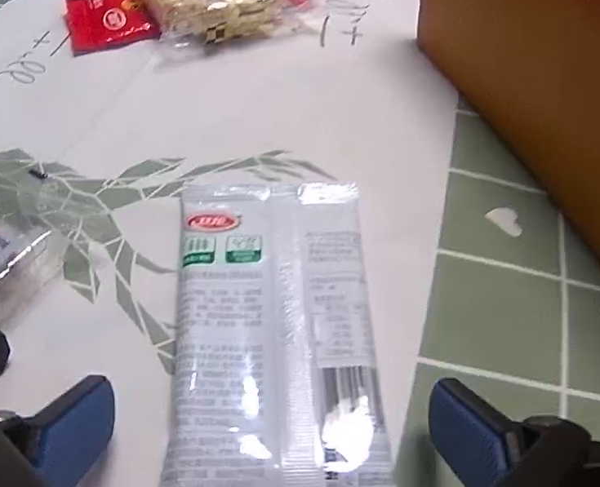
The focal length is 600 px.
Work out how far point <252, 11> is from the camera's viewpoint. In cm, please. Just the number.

30.0

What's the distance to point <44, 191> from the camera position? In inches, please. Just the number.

8.9

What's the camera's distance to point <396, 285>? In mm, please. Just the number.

202

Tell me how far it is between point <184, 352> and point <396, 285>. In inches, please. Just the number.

2.9

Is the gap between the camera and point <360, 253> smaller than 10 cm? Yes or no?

No.

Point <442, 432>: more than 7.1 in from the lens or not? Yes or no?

No.

